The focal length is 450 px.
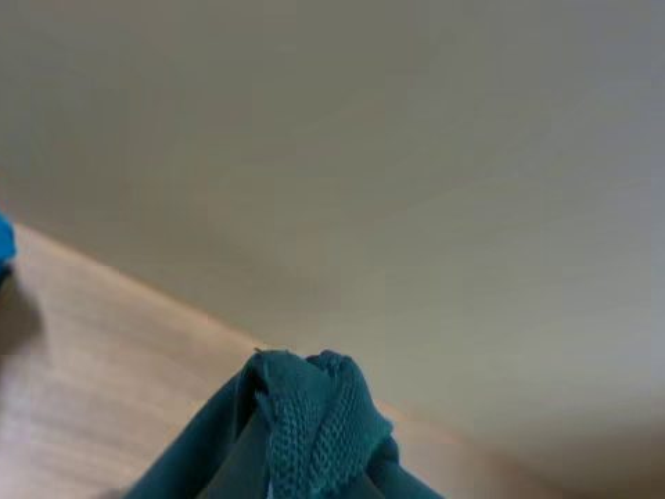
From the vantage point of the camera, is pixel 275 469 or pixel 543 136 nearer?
pixel 275 469

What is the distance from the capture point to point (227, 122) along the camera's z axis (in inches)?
19.15

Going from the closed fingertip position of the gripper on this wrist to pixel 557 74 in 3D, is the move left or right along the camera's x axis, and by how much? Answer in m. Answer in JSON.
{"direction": "right", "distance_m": 0.219}

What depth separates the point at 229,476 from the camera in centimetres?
5.9

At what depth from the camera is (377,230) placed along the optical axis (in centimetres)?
56.2

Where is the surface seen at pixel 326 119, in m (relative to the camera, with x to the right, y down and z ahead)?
(-0.008, -0.137, 0.477)

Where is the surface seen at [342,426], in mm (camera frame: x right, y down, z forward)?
(2, 30, 76)

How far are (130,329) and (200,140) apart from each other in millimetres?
278

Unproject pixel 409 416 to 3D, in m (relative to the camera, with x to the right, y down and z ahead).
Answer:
(0.132, 0.291, 0.794)

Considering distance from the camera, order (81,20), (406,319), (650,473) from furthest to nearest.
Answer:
(650,473), (406,319), (81,20)

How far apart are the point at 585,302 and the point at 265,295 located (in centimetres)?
42.8

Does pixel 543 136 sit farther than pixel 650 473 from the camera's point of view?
No

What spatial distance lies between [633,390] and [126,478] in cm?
72.1

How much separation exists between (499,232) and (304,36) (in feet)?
1.030

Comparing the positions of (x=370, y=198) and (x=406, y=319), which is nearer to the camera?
(x=370, y=198)

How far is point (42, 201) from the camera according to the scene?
0.573 metres

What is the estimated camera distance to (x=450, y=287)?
61.1cm

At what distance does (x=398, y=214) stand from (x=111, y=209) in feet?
1.217

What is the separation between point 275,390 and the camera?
0.086 m

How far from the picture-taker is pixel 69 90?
47.4cm

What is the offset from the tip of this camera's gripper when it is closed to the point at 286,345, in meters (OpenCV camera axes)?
(-0.067, 0.120, 0.619)

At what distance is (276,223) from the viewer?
56.8cm

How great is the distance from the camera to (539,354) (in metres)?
0.678

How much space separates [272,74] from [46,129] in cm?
28.6

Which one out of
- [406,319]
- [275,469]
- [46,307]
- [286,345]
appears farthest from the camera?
[286,345]

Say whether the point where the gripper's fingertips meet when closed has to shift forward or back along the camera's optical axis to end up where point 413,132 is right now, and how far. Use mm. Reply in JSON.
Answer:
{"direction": "forward", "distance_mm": 385}

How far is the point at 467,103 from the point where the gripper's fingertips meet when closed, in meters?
0.428
